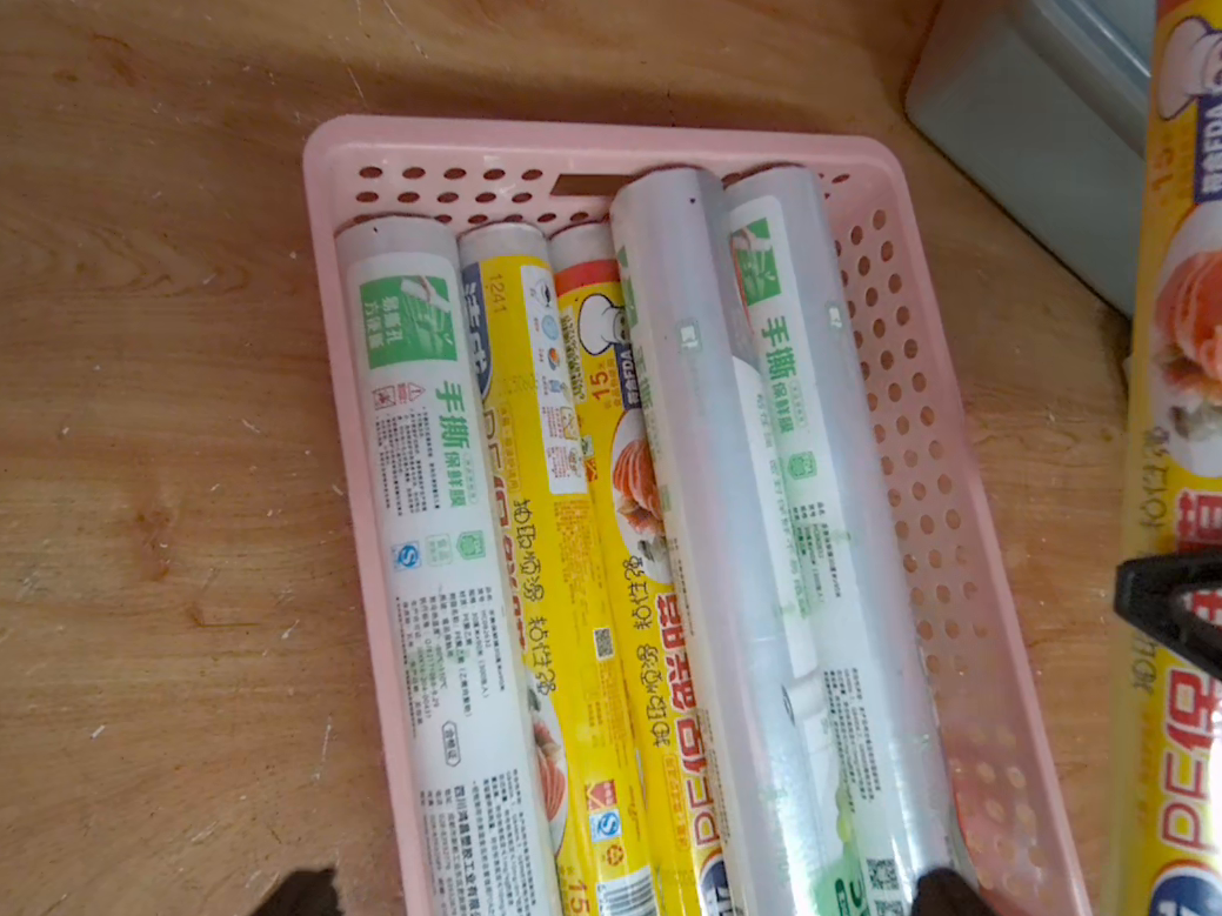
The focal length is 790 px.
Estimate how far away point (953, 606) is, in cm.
35.5
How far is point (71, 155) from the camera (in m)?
0.304
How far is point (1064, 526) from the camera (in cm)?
46.8
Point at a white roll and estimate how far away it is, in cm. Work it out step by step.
Position in the image: (793, 854)
Edge pixels: (690, 626), (799, 607)
Apparent size = sqrt((799 - 690)^2 + (626 - 607)^2) = 111 px
Real size: about 4.0 cm
Depth = focal length * real size / apparent size = 790 * 4.0 / 111 = 28.5 cm
